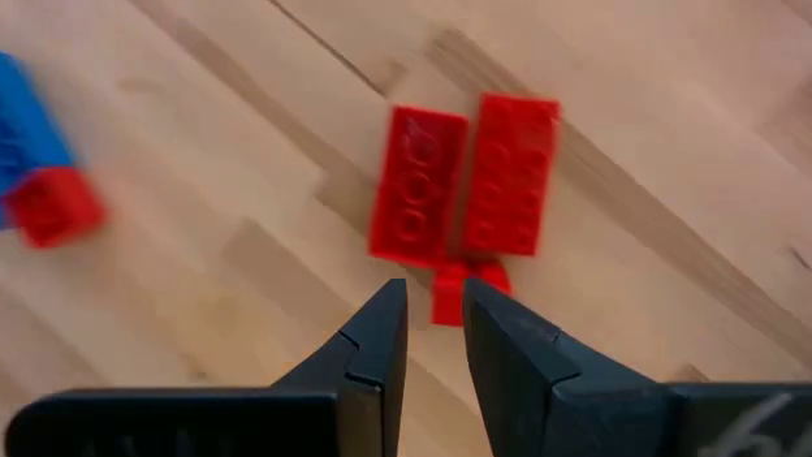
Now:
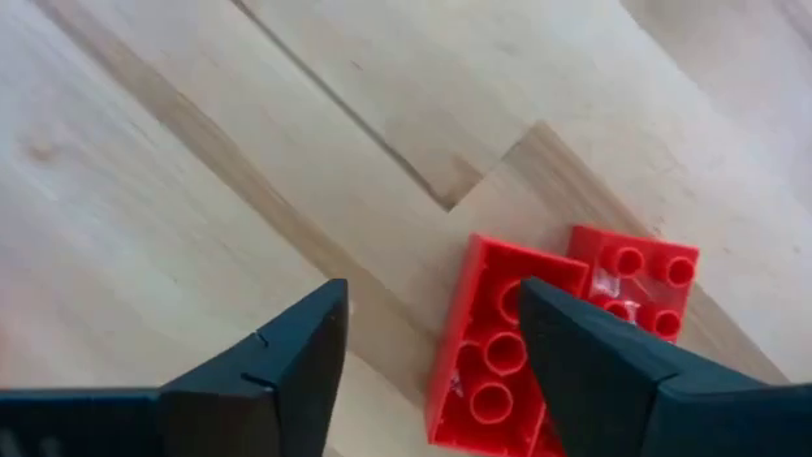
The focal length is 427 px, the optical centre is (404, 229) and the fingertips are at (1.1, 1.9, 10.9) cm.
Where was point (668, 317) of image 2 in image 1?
[537, 154]
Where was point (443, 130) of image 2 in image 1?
[377, 39]
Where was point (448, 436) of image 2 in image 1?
[380, 250]
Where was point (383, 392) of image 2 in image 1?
[341, 229]
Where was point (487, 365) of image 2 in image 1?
[405, 198]
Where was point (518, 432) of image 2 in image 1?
[432, 248]
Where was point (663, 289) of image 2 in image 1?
[533, 135]
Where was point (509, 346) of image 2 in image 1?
[422, 184]
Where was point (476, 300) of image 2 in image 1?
[399, 152]
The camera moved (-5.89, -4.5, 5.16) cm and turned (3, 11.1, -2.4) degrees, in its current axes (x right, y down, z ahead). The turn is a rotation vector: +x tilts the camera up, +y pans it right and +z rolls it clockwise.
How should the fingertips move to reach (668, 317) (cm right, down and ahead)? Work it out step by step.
Match in image 1: (537, 154)
Lens distortion: small
Corrected for the turn = (537, 154) rotated by (-3, -11.1, 2.4) degrees = (452, 183)
Shift in x = 452 − 668 = -216 px
Pixels from centre = 452 − 404 = 48 px
Depth = (focal length × move right − pixels from centre × move ahead) / shift = (427 × (-5.89) − 48 × 5.16) / (-216) = (-2515.03 − 247.68) / (-216) = -2762.71 / (-216) = 12.8 cm
Right of the camera = (x − centre x) × depth / focal length = (668 − 404) × 12.8 / 427 = 7.9 cm
Down from the camera = (y − centre y) × depth / focal length = (317 − 229) × 12.8 / 427 = 2.6 cm
Offset = (right, down, depth) − fingertips = (7.9, 2.6, 12.8) − (1.1, 1.9, 10.9) = (6.8, 0.7, 1.9) cm
Would closing now pinch that exact spot? no
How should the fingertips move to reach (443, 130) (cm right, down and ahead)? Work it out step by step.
Match in image 1: (377, 39)
Lens distortion: small
Corrected for the turn = (377, 39) rotated by (-3, -11.1, 2.4) degrees = (301, 57)
Shift in x = 301 − 443 = -142 px
Pixels from centre = 301 − 404 = -103 px
Depth = (focal length × move right − pixels from centre × move ahead) / shift = (427 × (-5.89) − (-103) × 5.16) / (-142) = (-2515.03 − (-531.48)) / (-142) = -1983.55 / (-142) = 14.0 cm
Right of the camera = (x − centre x) × depth / focal length = (443 − 404) × 14.0 / 427 = 1.3 cm
Down from the camera = (y − centre y) × depth / focal length = (130 − 229) × 14.0 / 427 = -3.2 cm
Offset = (right, down, depth) − fingertips = (1.3, -3.2, 14.0) − (1.1, 1.9, 10.9) = (0.2, -5.1, 3.1) cm
Would closing now pinch that exact spot? no
